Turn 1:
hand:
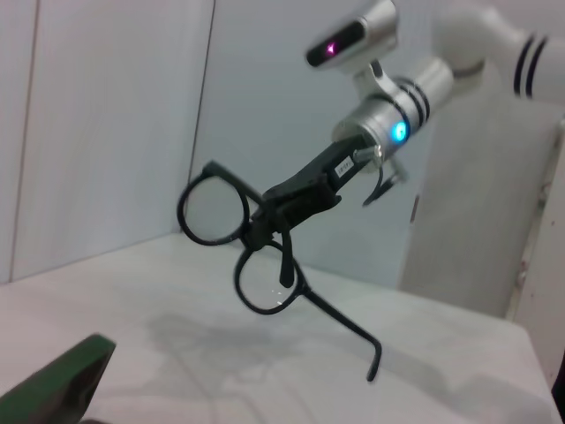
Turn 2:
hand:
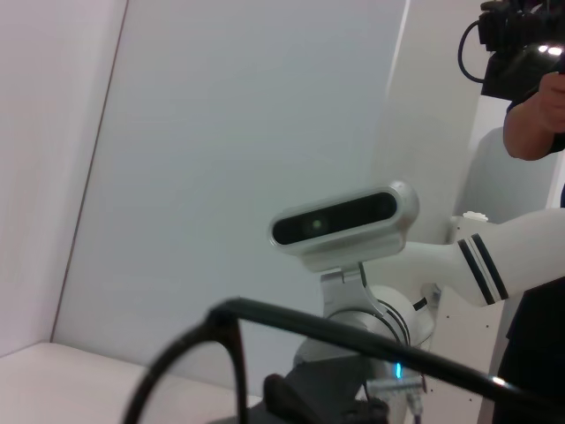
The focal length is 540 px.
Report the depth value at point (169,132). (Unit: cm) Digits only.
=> 78.5
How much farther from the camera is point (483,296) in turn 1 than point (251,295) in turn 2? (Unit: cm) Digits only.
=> 105.3
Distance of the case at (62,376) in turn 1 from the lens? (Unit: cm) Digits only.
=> 30.3
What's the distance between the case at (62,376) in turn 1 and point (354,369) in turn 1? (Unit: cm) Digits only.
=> 32.8
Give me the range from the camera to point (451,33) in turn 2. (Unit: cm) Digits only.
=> 170.4
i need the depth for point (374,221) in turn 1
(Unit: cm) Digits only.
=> 86.3
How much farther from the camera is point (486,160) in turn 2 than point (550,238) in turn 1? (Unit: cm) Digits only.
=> 105.3
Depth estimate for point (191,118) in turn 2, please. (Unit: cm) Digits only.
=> 78.2
